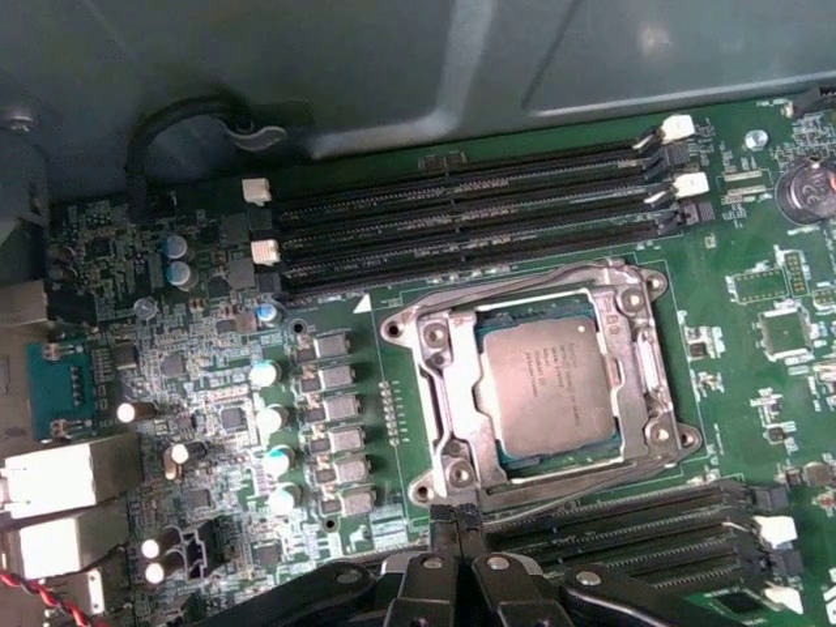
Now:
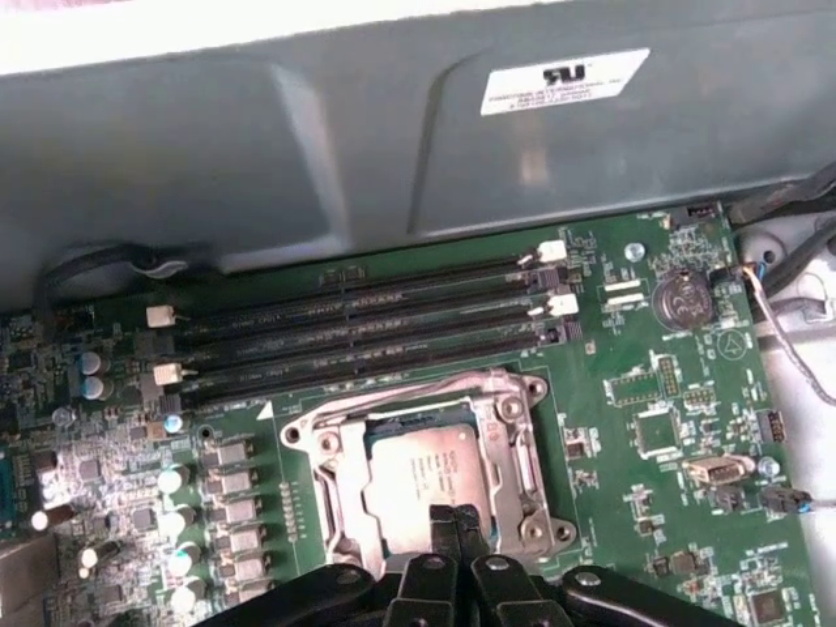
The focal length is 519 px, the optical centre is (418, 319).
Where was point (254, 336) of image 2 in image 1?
[350, 222]
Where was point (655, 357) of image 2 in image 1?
[780, 252]
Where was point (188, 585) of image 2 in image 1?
[284, 489]
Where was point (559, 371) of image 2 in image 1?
[678, 266]
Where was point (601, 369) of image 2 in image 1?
[723, 264]
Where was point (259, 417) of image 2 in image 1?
[356, 310]
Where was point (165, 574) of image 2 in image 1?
[256, 478]
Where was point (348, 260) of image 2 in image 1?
[448, 145]
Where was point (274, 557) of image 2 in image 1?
[375, 462]
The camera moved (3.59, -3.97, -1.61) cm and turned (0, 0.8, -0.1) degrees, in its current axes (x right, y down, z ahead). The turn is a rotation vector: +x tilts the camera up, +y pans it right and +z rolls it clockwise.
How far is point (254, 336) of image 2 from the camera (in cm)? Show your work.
Match in image 1: (350, 222)
Lens distortion: small
Corrected for the turn = (350, 222) rotated by (0, -0.8, 0.1) degrees = (343, 222)
Disparity in y = 222 − 336 = -114 px
Pixels from centre = 222 − 319 = -97 px
Depth = (focal length × move down − pixels from centre × move ahead) / disparity = (519 × (-3.97) − (-97) × (-1.61)) / (-114) = (-2060.43 − 156.17) / (-114) = -2216.6 / (-114) = 19.4 cm
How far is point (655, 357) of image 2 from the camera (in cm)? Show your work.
Match in image 1: (780, 252)
Lens distortion: small
Corrected for the turn = (780, 252) rotated by (0, -0.8, 0.1) degrees = (769, 253)
Disparity in x = 769 − 655 = 114 px
Pixels from centre = 769 − 418 = 351 px
Depth = (focal length × move right − pixels from centre × move ahead) / disparity = (519 × 3.59 − 351 × (-1.61)) / 114 = (1863.21 − (-565.11)) / 114 = 2428.32 / 114 = 21.3 cm
